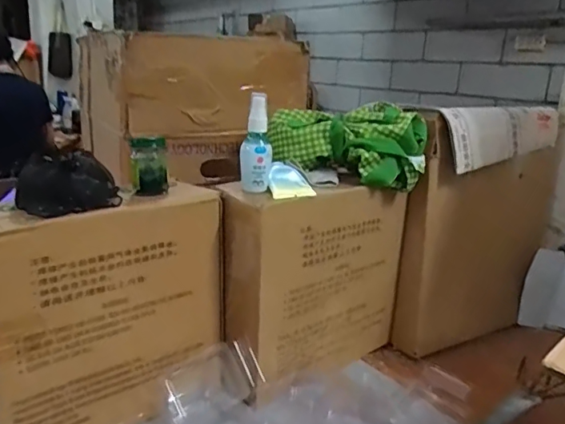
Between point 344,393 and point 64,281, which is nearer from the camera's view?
point 64,281

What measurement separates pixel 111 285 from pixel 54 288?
0.061m

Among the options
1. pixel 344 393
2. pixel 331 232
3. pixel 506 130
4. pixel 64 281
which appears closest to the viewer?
pixel 64 281

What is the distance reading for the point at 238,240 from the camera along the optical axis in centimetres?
63.8

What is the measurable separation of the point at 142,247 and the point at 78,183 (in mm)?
96

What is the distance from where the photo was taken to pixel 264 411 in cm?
61.5

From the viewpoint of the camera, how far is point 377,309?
0.797 metres

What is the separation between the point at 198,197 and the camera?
2.024 feet

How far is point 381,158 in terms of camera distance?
70.1cm

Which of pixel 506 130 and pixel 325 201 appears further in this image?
pixel 506 130

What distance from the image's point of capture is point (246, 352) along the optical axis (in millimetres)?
654

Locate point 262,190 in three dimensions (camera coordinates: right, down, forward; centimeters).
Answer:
(-2.5, -2.7, 65.8)

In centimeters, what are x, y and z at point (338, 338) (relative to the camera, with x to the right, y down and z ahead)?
(8.1, 18.3, 75.1)

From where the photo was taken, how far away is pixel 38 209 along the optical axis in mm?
524

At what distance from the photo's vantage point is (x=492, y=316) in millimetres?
872

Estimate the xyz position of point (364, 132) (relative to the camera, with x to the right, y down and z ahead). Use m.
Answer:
(0.113, -0.109, 0.713)

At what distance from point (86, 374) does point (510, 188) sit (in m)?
0.682

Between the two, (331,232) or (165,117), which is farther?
(165,117)

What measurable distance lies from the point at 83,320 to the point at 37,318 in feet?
0.159

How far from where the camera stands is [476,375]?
2.521 feet

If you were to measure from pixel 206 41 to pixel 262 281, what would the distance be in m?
0.431

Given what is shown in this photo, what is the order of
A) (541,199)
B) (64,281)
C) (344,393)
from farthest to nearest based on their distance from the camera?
(541,199), (344,393), (64,281)

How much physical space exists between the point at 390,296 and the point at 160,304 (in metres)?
0.368
